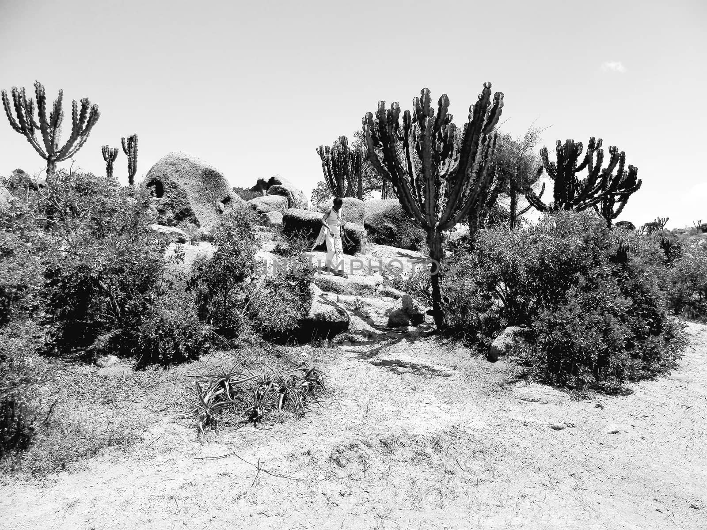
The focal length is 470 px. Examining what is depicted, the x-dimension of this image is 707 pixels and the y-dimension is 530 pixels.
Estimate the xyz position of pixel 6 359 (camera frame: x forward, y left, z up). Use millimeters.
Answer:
(3965, 2908, -794)

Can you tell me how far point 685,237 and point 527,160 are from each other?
244 inches

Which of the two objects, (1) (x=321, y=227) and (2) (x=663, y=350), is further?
(1) (x=321, y=227)

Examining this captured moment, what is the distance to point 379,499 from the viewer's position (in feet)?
12.3

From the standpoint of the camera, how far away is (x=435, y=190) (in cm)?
852

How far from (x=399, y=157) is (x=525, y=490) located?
5.99 metres

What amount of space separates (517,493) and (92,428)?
395 centimetres

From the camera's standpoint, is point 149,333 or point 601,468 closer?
point 601,468

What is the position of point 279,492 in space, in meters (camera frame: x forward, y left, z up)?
(3.77, 0.59, -1.82)

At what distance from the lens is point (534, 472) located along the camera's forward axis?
415 cm

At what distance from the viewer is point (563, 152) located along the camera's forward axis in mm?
15844

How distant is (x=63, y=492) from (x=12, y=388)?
995 millimetres

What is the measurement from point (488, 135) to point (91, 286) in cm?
685

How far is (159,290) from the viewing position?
22.4 ft

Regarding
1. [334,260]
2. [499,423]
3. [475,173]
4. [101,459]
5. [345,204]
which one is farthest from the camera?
[345,204]

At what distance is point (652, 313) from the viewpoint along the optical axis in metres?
6.86

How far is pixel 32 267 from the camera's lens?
4.30 m

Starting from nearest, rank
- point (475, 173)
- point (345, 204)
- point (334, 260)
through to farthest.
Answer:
point (475, 173)
point (334, 260)
point (345, 204)

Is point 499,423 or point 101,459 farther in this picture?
point 499,423

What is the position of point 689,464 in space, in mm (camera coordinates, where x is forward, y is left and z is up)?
(4281, -3040, -1809)

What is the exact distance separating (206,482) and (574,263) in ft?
18.3

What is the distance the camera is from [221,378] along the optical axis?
5262mm

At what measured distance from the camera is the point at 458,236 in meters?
16.9
